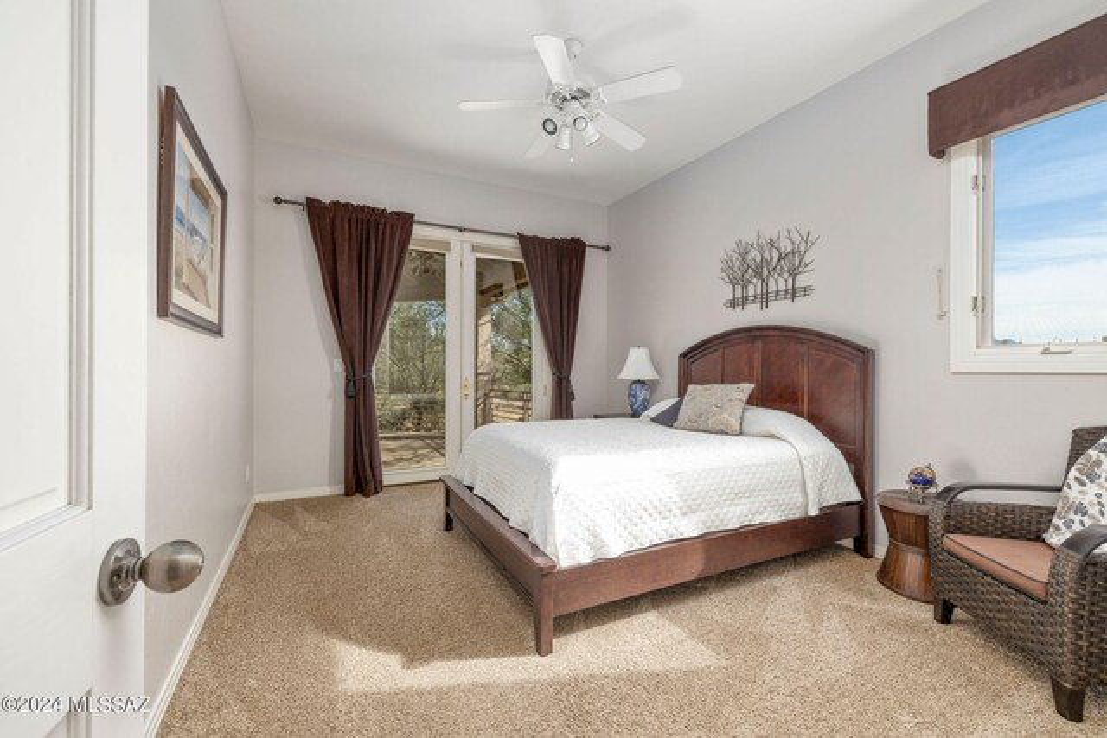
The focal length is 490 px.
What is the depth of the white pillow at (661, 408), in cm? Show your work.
Opposite edges: (640, 419), (677, 396)
Physical span ≈ 33.9 cm
Apparent span = √((677 − 640)² + (419 − 396)²) = 44 px
Depth = focal length × physical span ÷ apparent span = 490 × 33.9 ÷ 44 = 377.5 cm
